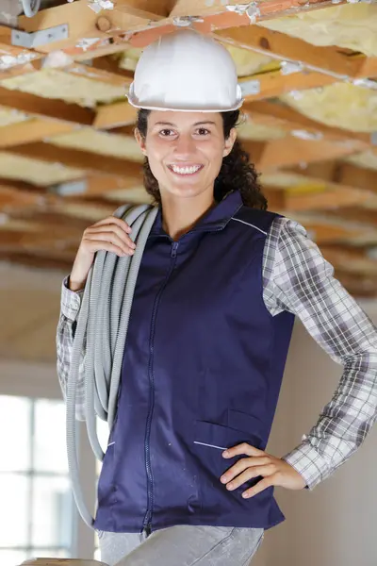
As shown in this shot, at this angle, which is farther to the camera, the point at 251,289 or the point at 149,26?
the point at 149,26

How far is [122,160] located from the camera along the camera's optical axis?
6.92 meters

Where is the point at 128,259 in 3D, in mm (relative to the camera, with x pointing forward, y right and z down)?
(3025, -121, -47)

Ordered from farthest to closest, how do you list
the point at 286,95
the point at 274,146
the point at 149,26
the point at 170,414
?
1. the point at 274,146
2. the point at 286,95
3. the point at 149,26
4. the point at 170,414

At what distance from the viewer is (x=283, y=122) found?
5.65 metres

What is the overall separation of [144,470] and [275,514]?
0.27 meters

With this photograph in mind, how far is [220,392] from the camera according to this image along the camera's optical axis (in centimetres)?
275

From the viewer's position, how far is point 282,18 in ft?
14.1

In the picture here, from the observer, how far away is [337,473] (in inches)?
460

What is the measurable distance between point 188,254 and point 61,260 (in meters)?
7.54

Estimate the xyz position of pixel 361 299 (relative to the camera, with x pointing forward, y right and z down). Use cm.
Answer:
(1180, 137, 13)

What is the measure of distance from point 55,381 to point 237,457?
7671 mm

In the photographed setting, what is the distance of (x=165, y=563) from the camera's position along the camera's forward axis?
2524 millimetres

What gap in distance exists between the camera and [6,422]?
32.9ft

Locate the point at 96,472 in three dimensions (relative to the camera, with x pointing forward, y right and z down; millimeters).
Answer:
(10288, -634, 1304)

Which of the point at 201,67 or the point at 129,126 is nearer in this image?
the point at 201,67

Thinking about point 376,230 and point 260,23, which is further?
point 376,230

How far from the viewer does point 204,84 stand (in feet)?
9.51

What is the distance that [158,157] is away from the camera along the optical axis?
9.61 feet

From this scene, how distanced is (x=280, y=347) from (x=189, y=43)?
0.63m

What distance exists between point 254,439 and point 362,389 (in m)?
0.22

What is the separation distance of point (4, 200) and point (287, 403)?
190 inches

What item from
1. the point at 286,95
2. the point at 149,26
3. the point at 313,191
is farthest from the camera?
the point at 313,191
